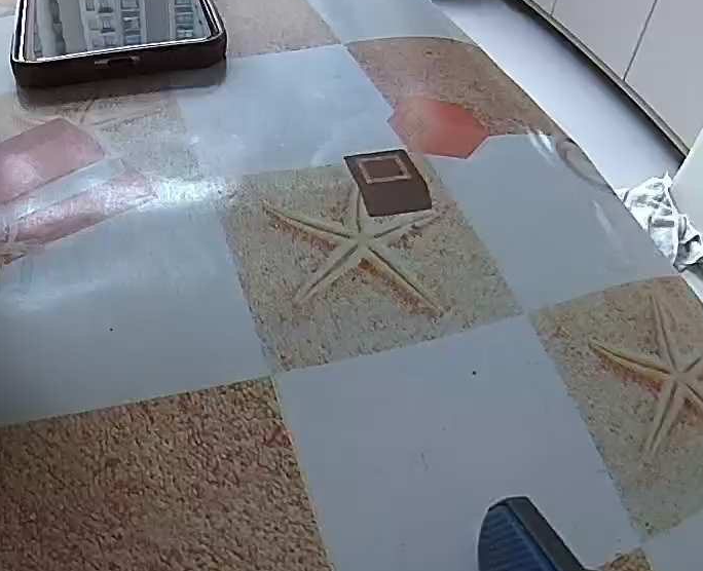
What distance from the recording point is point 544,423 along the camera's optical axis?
0.137 meters

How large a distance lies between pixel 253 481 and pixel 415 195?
95mm

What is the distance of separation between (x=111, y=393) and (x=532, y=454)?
0.092 metres

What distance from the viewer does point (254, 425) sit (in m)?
0.126

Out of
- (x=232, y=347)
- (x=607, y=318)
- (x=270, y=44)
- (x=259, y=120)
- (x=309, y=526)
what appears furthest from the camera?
(x=270, y=44)

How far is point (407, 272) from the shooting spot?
0.523 ft

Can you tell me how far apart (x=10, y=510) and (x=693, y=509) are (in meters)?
0.149

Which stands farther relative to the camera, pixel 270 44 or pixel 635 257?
pixel 270 44

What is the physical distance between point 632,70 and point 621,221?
1.342 m

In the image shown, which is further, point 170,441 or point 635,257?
point 635,257

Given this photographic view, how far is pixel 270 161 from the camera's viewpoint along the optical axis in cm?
17.8

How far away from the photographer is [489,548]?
0.109 metres

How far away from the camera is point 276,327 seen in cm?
14.2

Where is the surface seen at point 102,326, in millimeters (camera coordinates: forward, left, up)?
(133, 55, -9)

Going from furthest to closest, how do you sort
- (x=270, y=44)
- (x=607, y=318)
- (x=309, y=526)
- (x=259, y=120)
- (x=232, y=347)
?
(x=270, y=44), (x=259, y=120), (x=607, y=318), (x=232, y=347), (x=309, y=526)

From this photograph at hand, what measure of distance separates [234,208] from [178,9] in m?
0.103

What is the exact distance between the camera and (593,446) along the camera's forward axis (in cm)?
13.4

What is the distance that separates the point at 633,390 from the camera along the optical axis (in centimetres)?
14.5

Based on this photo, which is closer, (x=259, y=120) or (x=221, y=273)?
(x=221, y=273)

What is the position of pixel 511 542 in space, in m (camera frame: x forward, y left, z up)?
(0.102, -0.030, -0.044)

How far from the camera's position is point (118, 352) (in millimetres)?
130

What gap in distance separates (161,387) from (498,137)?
0.136 meters

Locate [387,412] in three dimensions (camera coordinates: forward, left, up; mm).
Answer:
(133, -8, -27)
